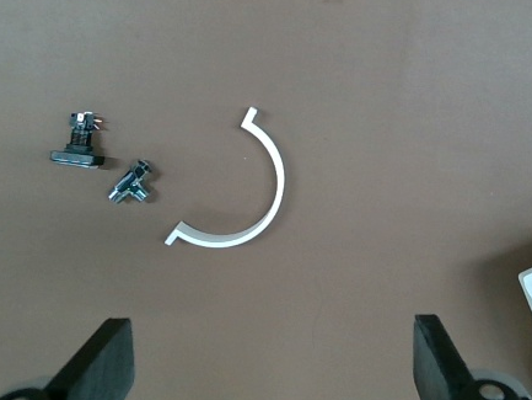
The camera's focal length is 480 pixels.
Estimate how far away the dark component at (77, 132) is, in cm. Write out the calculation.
Actual span ≈ 6.1 cm
Opposite edges: (77, 113), (77, 165)
Apparent span = 165 − 113 = 52 px
Depth = focal length × actual span / apparent span = 480 × 6.1 / 52 = 56.3 cm
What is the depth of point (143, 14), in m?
0.559
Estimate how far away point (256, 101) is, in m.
0.575
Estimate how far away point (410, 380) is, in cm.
62.6
